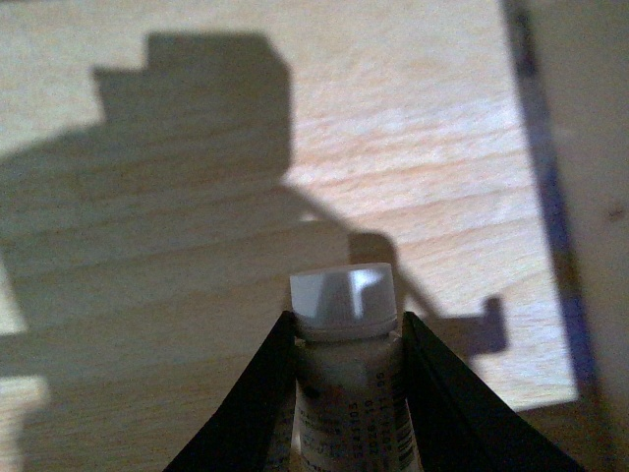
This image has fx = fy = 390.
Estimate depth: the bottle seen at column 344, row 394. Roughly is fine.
approximately 9 cm
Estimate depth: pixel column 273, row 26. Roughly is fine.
approximately 15 cm
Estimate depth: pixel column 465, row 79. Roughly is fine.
approximately 15 cm
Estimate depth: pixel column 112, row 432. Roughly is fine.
approximately 14 cm
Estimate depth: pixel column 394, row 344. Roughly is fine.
approximately 9 cm
